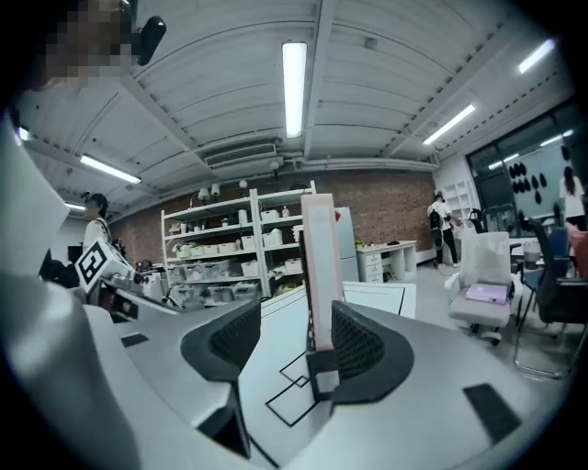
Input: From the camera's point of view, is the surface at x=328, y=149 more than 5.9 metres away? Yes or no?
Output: No.
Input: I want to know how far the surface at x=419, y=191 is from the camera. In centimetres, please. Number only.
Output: 299.6
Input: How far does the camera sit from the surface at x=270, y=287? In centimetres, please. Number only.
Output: 227.9
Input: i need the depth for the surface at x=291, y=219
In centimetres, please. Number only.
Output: 224.1
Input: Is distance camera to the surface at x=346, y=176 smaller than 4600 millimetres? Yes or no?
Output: Yes.
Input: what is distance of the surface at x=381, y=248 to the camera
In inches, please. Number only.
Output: 92.5
